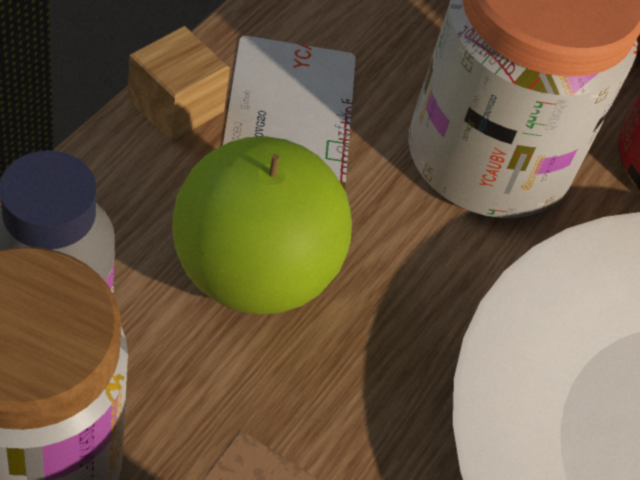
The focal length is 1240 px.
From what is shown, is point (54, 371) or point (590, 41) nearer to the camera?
point (54, 371)

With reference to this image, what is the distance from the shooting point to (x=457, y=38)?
1.545 ft

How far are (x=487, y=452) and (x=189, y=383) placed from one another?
113mm

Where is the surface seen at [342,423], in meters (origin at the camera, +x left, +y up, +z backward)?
(-0.008, -0.068, -0.461)

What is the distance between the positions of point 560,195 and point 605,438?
0.111 metres

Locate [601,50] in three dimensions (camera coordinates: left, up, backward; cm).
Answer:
(-10.3, 6.9, -45.0)

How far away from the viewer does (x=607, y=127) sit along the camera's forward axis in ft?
1.873

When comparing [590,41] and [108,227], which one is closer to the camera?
[108,227]

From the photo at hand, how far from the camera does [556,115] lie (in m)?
0.470

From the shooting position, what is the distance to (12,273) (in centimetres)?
36.6

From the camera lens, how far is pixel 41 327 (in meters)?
0.357

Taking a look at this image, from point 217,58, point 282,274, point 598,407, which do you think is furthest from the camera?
point 217,58

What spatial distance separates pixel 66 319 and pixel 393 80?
0.831ft

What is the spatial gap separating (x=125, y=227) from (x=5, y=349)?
0.151 metres

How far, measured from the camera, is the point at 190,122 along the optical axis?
0.525 m

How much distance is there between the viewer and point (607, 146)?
564 millimetres

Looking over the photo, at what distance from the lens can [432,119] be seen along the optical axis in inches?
19.94

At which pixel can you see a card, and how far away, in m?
(293,97), 0.551 m
